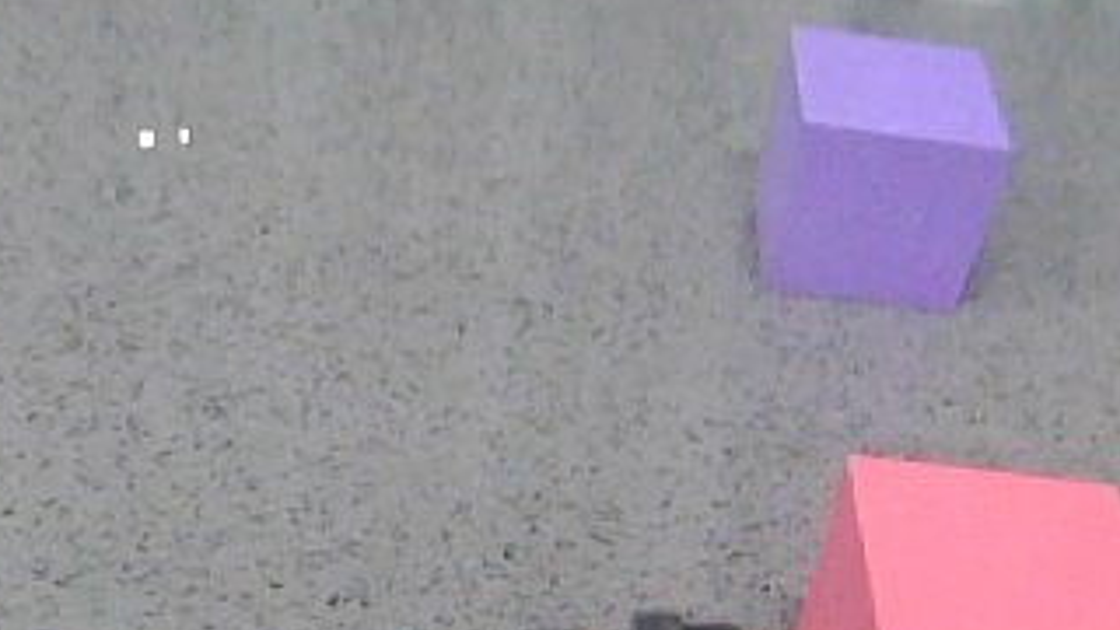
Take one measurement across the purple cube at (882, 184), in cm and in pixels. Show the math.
Physical size ≈ 8.1 cm
Opposite edges: (867, 299), (902, 39)
Apparent size = √((902 − 867)² + (299 − 39)²) = 262 px
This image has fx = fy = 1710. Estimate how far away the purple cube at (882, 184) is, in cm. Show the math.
Distance = focal length × physical size / apparent size = 1710 × 8.1 / 262 = 52.9 cm
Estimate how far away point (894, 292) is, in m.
0.518
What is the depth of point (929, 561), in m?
0.345
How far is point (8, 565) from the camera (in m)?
0.388
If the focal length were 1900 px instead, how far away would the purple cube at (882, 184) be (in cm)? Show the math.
Distance = focal length × physical size / apparent size = 1900 × 8.1 / 262 = 58.7 cm
